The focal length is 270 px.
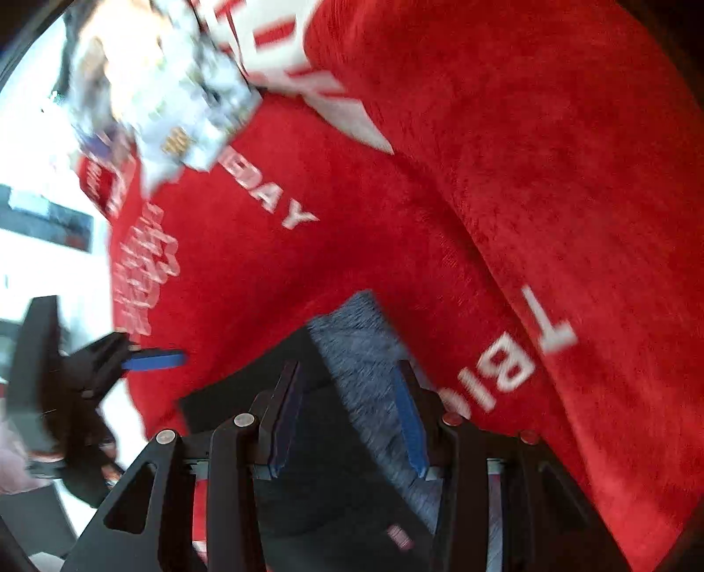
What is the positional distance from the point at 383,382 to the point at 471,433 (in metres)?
0.10

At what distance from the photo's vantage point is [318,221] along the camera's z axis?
231 mm

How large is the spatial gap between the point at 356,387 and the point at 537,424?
0.414 ft

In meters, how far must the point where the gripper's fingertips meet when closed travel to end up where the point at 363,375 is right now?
0.04

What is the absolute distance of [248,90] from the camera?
0.861 feet

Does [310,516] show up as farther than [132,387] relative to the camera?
No

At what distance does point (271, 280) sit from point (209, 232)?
0.11m

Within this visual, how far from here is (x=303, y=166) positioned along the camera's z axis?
241mm

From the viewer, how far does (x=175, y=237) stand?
0.29 m

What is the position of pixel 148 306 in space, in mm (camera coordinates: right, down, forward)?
(-256, 9, 285)

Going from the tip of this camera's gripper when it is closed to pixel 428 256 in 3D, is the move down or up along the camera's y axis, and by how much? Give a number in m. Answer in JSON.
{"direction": "up", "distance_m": 0.067}

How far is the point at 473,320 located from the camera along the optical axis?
161mm

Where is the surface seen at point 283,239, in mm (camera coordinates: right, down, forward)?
(-57, -56, 242)

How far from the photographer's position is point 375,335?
17.7cm

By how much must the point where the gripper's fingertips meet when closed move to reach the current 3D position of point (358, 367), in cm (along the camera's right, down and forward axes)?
(0.7, 0.7, 4.0)

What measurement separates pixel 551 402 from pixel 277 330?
0.23m

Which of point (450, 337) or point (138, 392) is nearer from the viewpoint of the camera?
point (450, 337)

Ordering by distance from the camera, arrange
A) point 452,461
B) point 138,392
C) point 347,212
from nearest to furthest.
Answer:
point 452,461 → point 347,212 → point 138,392

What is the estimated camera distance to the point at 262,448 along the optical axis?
0.07m

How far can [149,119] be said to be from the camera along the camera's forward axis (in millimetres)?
236

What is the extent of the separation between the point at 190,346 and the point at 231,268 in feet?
0.33

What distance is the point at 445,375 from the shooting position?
6.44 inches

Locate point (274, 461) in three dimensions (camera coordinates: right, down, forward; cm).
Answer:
(-2.1, 4.7, 6.7)

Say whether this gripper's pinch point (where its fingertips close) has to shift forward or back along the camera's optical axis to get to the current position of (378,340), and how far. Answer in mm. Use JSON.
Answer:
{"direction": "forward", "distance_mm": 46}

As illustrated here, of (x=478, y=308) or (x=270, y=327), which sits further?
(x=270, y=327)

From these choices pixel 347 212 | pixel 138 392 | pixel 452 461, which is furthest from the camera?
pixel 138 392

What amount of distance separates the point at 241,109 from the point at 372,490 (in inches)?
16.69
